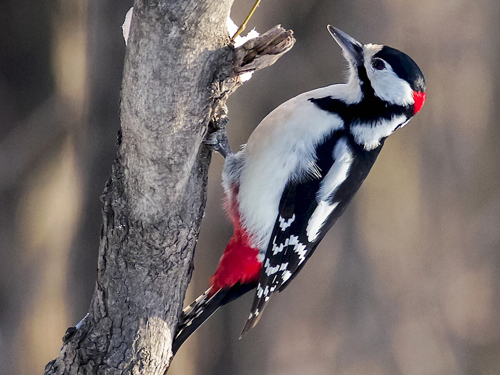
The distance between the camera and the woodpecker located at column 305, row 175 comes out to 38.3 cm.
